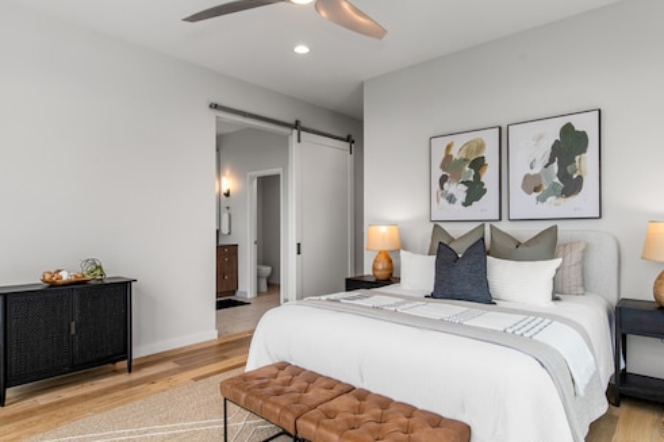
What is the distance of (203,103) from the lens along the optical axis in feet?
14.0

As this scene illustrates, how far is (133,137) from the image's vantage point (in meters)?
3.75

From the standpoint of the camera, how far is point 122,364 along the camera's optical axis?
140 inches

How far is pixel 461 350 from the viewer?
67.2 inches

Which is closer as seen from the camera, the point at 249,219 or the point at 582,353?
the point at 582,353

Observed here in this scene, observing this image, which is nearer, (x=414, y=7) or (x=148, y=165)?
(x=414, y=7)

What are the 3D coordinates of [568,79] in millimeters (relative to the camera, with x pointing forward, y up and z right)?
(3240, 1150, 1918)

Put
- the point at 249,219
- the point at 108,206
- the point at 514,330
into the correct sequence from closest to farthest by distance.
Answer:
the point at 514,330 → the point at 108,206 → the point at 249,219

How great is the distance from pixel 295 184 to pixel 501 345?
3.82 m

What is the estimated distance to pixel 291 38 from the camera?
359cm

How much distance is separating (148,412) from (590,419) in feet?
8.45

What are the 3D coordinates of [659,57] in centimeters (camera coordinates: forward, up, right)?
(284, 117, 234)

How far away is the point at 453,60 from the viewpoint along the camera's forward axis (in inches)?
154

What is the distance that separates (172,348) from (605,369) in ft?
11.8

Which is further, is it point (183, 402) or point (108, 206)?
point (108, 206)

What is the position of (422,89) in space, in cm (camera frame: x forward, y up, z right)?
(415, 135, 94)

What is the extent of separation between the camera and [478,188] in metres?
3.70

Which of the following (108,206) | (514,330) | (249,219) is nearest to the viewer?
(514,330)

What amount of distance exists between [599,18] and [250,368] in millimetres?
3618

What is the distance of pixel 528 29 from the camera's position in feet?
11.2

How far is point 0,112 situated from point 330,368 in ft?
9.96

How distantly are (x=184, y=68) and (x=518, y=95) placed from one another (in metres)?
3.21

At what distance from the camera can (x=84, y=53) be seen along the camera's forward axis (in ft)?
11.3
